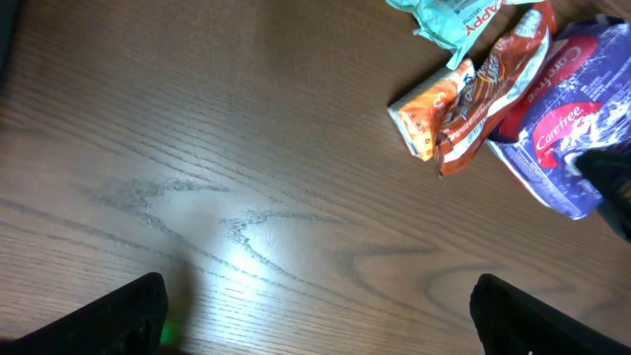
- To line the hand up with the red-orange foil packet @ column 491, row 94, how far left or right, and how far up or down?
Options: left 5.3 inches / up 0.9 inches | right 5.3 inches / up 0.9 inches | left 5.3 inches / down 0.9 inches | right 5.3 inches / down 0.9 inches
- right 5.3 inches / up 0.9 inches
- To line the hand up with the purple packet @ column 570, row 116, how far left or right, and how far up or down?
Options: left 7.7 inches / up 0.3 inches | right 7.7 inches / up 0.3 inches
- right 7.7 inches / up 0.3 inches
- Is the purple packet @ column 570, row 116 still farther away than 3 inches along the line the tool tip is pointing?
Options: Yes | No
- Yes
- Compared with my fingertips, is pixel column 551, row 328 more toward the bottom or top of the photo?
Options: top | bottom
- bottom
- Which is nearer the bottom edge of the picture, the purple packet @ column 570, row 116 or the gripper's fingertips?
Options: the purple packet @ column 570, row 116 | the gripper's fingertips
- the gripper's fingertips
